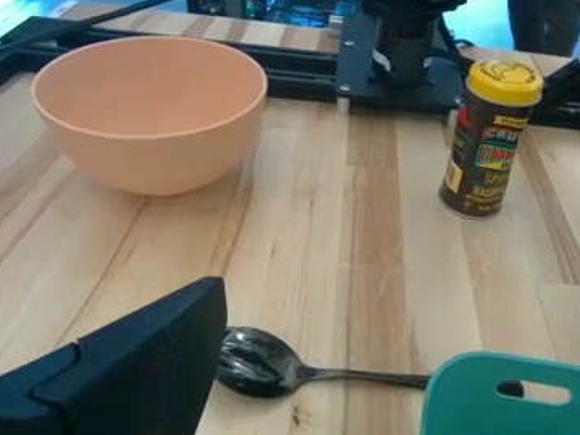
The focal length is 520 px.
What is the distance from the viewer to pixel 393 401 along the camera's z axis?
26.7 cm

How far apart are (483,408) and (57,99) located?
12.77 inches

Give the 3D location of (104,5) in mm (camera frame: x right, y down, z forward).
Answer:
(-225, -262, 679)

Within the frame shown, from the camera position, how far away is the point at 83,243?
354 millimetres

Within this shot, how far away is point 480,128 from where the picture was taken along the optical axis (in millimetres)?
337

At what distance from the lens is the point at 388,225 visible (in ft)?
1.22

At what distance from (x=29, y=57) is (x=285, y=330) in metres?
0.39

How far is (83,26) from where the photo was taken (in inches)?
22.11

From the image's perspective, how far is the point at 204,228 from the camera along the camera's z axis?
0.37 m

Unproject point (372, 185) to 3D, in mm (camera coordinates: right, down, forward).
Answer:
(66, -25, 408)

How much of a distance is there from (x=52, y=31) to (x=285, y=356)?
1.440ft

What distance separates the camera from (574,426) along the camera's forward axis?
0.22 m

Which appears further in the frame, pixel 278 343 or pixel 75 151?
pixel 75 151

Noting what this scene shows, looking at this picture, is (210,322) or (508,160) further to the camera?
(508,160)

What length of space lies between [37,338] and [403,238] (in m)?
0.23

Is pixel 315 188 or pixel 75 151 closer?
pixel 75 151

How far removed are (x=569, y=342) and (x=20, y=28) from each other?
0.57 m

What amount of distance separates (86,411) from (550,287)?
328 millimetres

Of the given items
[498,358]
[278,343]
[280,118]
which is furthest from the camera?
[280,118]

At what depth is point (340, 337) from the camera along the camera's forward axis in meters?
0.30

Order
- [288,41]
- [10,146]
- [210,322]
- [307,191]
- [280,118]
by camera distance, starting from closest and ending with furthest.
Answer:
[210,322] < [307,191] < [10,146] < [280,118] < [288,41]

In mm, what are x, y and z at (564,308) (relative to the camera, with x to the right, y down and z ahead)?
(176, 58, 314)

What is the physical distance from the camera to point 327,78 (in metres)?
0.52
